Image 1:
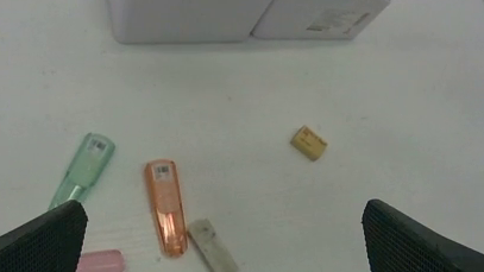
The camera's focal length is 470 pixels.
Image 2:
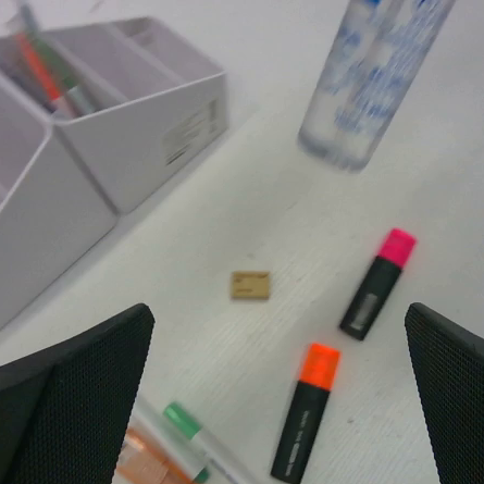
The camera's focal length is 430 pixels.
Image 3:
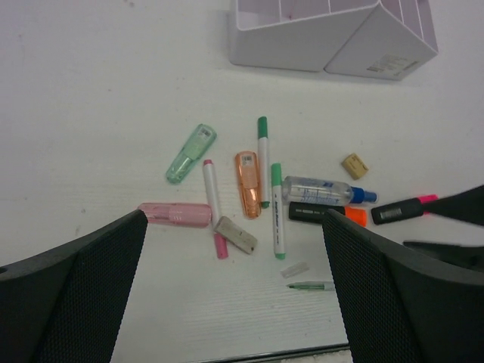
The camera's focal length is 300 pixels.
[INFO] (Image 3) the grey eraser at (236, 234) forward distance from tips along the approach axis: 10.6 centimeters
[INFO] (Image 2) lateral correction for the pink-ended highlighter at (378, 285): 7.8 centimeters to the right
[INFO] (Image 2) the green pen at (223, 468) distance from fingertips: 21.4 centimeters
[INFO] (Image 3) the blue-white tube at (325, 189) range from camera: 37.5 centimeters
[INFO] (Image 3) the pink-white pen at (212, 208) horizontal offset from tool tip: 3.2 centimeters to the left
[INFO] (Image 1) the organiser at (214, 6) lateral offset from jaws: 1.7 centimeters to the left
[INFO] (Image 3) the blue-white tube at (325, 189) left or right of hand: Right
